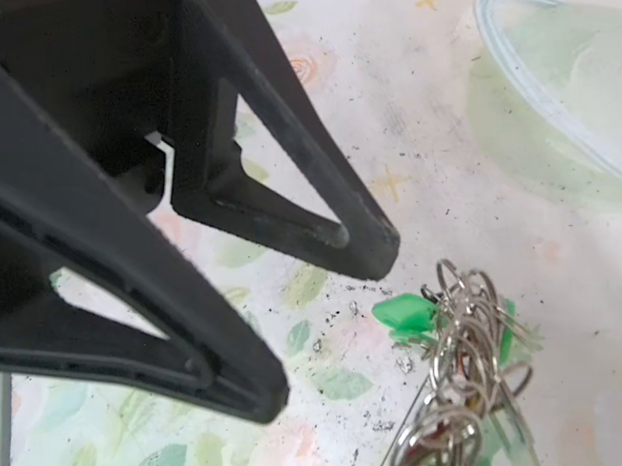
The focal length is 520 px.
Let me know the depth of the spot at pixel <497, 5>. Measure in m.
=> Around 0.442 meters.
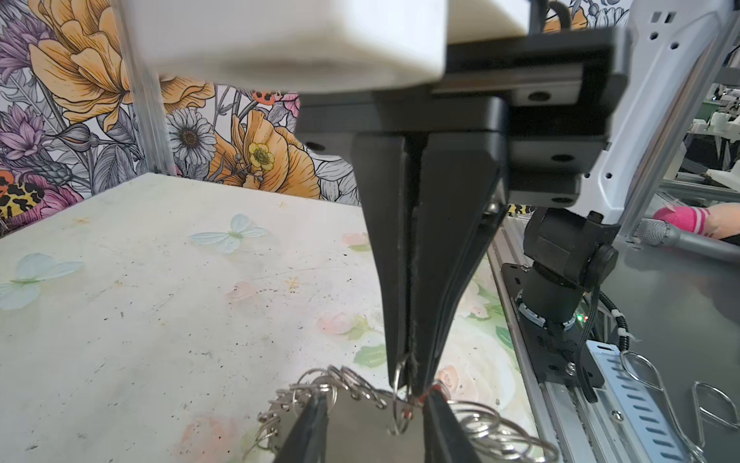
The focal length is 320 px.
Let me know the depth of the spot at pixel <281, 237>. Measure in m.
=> Around 0.537 meters.
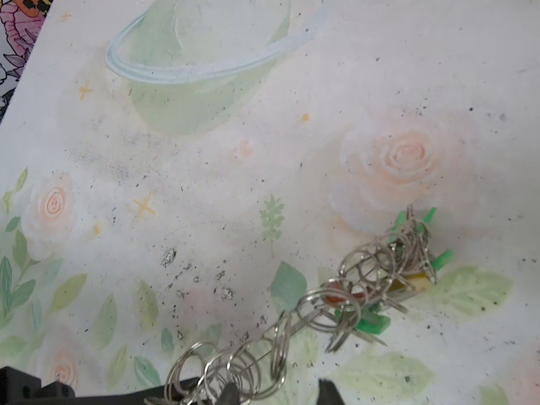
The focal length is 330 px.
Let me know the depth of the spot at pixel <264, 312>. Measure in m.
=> Around 0.257 meters.
